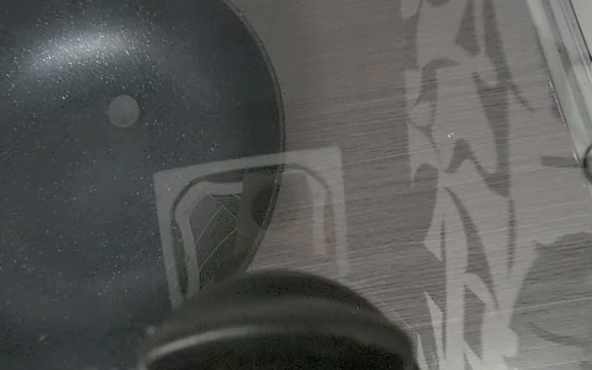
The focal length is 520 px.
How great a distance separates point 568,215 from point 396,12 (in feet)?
0.731

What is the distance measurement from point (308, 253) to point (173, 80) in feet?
0.560

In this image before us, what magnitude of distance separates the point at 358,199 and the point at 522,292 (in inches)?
5.43

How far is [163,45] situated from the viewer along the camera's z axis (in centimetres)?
42.0

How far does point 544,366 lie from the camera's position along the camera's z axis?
36.9 centimetres

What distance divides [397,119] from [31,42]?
309mm

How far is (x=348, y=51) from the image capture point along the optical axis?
0.469m

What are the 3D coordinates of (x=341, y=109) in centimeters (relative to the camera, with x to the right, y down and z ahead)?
(3.9, -6.2, 44.9)

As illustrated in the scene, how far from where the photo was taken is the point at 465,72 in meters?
0.453

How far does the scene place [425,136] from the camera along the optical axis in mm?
435

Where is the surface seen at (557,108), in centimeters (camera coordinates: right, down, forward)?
(22.0, -6.1, 43.4)

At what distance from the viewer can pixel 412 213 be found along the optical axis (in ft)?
1.357

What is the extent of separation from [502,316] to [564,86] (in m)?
0.195

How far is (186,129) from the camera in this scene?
1.361ft

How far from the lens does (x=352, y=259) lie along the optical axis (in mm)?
405

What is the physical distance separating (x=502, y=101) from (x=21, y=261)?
0.408m

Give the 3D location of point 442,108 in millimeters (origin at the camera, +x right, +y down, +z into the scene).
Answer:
(125, -62, 442)

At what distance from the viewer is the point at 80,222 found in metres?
0.405
